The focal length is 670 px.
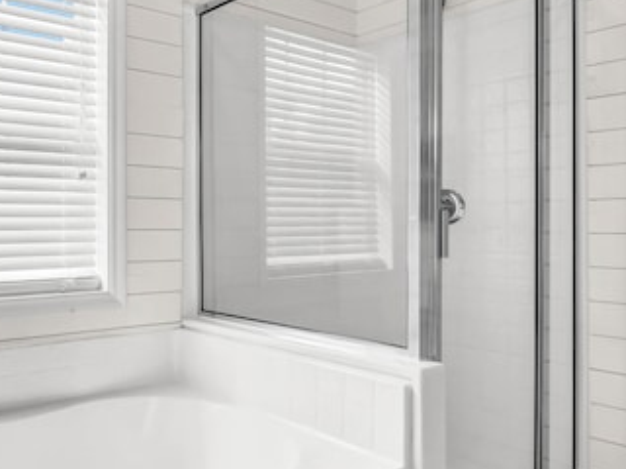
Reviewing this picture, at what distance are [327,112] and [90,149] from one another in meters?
0.82

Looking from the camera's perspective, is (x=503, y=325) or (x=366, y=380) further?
(x=503, y=325)

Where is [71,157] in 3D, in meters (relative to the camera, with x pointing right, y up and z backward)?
(-0.83, 0.27, -2.19)

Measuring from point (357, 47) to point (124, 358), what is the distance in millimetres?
1318

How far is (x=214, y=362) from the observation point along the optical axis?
2313mm

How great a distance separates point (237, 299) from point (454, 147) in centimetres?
93

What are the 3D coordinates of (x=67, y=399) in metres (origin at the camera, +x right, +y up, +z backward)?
(-0.82, -0.56, -2.15)

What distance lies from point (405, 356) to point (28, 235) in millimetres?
1239

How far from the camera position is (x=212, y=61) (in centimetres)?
249

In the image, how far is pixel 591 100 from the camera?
8.36 feet

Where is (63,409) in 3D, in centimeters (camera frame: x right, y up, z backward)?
(-79, -56, -203)

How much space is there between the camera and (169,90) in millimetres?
2456

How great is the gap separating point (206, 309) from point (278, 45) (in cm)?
100

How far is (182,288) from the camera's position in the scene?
2504 millimetres

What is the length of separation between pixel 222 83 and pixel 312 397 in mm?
1205

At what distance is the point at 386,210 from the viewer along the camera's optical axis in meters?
1.99

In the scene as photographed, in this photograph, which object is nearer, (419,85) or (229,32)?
(419,85)

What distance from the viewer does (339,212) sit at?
2.22 metres

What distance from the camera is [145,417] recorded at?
7.14 feet

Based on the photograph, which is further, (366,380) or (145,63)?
(145,63)

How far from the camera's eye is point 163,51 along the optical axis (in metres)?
2.43
